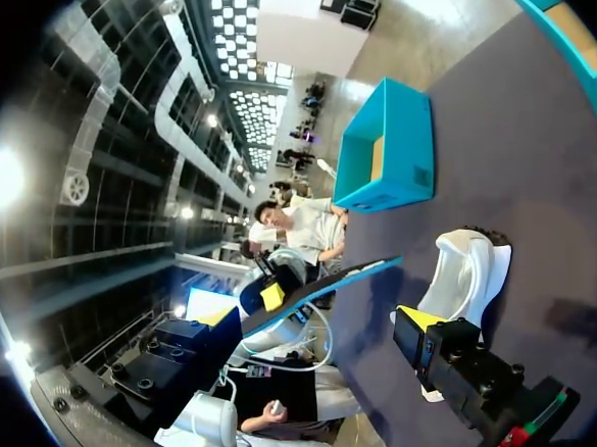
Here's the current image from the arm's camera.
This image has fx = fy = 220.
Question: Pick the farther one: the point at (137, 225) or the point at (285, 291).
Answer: the point at (137, 225)

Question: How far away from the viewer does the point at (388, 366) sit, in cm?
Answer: 42.6 centimeters

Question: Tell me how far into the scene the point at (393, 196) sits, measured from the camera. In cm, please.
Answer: 47.4 centimeters

